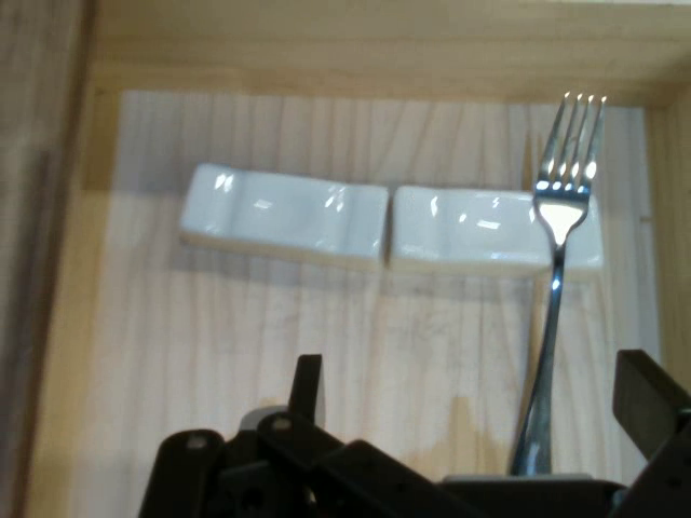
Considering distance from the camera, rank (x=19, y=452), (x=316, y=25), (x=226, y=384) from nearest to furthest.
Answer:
(x=19, y=452) → (x=316, y=25) → (x=226, y=384)

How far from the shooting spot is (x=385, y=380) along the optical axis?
335 millimetres

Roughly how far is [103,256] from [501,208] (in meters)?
0.21

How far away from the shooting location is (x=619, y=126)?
363 mm

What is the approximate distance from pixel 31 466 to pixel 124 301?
0.399 feet

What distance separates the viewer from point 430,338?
33.9 centimetres

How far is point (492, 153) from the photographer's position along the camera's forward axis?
36.1cm

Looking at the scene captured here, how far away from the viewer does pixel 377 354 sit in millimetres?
338

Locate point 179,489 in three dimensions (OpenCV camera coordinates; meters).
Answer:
(-0.027, 0.038, 0.107)

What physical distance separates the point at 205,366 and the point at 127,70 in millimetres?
165

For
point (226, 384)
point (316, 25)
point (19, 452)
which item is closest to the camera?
point (19, 452)

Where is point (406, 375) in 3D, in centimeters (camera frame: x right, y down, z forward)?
(3.1, 6.0, 33.6)

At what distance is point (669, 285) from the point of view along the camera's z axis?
1.094 ft

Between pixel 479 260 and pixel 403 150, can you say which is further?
pixel 403 150

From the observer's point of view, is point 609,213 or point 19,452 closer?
point 19,452

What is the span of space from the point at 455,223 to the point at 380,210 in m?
0.04

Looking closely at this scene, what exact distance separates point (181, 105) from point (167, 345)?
13.7 cm

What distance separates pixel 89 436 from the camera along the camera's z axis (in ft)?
1.09

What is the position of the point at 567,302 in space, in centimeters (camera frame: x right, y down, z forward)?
(11.5, 2.3, 34.2)

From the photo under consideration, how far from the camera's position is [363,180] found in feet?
1.18

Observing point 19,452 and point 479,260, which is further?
point 479,260

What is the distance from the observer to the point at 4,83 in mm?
258

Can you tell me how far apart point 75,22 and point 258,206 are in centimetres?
11.9
